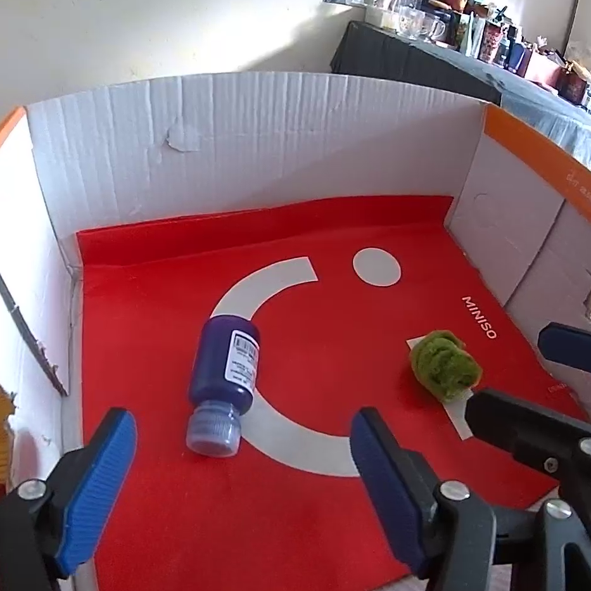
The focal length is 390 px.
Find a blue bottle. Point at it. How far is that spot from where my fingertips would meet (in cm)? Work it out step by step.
Where the fingertips would meet: pixel (241, 412), depth ≈ 13.1 cm
Blue bottle: pixel (222, 387), depth ≈ 14.9 cm
Ahead = object depth − fingertip depth = 14.9 − 13.1 = 1.8 cm
Right of the fingertips ≈ -0.7 cm
Down from the fingertips ≈ -0.5 cm
Total distance = √(ahead² + right² + down²) = √(1.8² + (-0.7)² + (-0.5)²) = 2.0 cm
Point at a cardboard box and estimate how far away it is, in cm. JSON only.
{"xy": [172, 147], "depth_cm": 18.4}
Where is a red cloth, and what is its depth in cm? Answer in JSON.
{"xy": [242, 541], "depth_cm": 13.0}
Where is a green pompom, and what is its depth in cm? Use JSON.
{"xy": [443, 367], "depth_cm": 16.4}
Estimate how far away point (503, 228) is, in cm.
20.4
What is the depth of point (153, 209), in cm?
20.7
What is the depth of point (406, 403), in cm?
17.2
